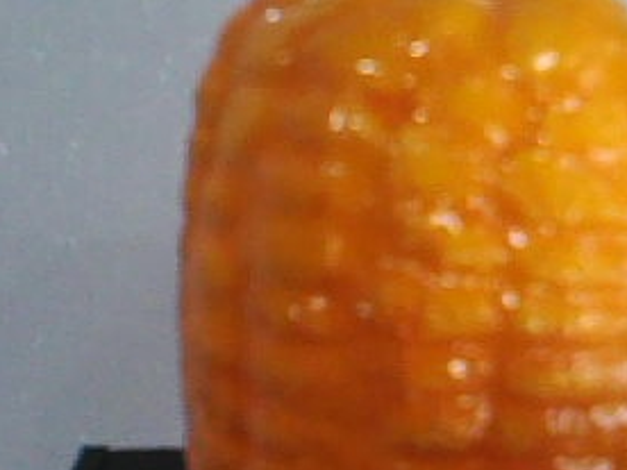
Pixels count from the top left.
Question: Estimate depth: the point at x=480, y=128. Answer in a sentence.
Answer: It's 0.079m away.

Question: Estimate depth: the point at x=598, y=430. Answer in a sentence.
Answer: It's 0.082m away.

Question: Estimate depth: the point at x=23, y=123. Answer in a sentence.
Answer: It's 0.125m away.

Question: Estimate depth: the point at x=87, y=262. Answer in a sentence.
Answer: It's 0.127m away.

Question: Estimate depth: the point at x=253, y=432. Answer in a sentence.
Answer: It's 0.083m away.

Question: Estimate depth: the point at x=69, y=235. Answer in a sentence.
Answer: It's 0.127m away.

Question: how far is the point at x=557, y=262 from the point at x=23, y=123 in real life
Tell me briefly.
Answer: roughly 0.069m

